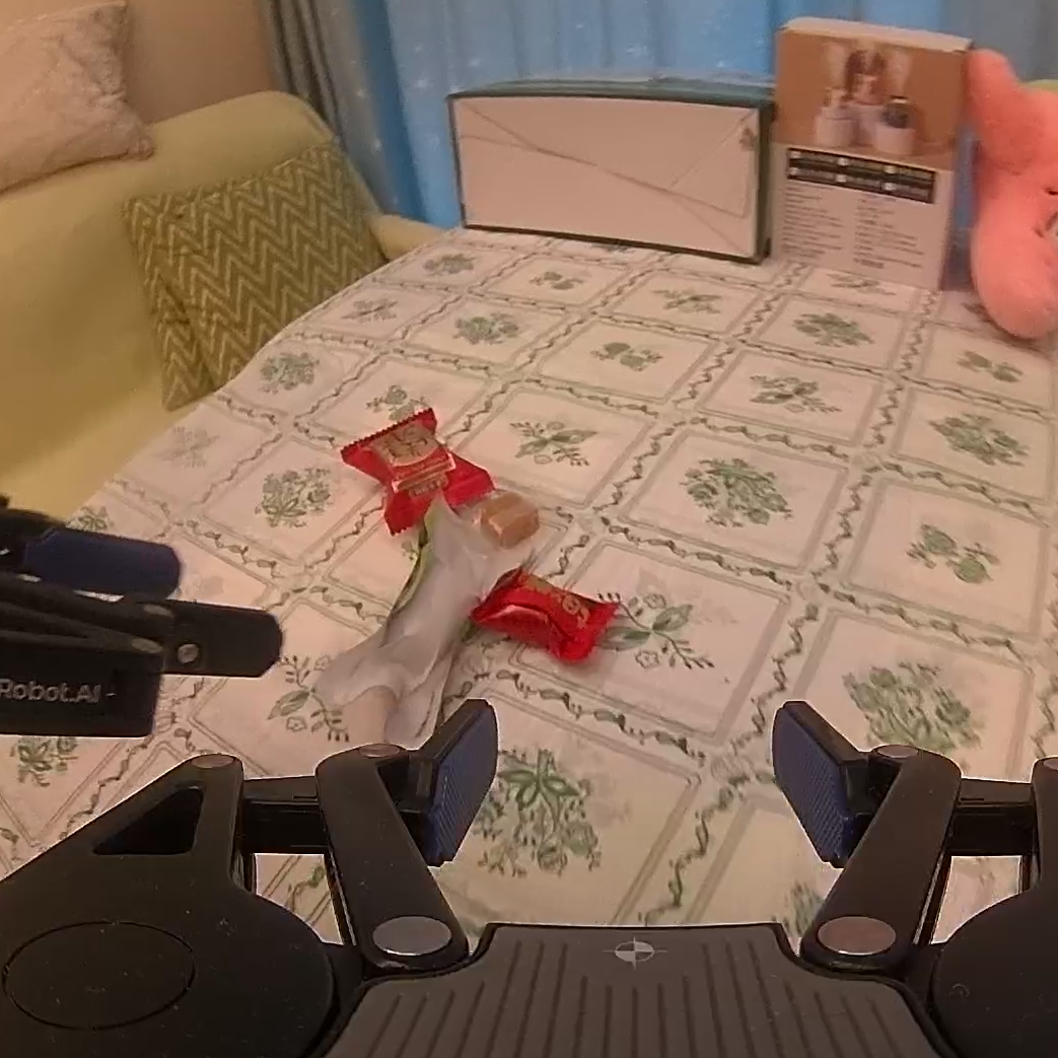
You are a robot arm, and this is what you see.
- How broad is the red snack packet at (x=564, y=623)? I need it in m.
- 0.023 metres
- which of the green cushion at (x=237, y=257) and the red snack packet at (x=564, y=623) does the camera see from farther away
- the green cushion
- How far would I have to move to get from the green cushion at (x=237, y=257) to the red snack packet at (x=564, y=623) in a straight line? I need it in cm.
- 106.8 centimetres
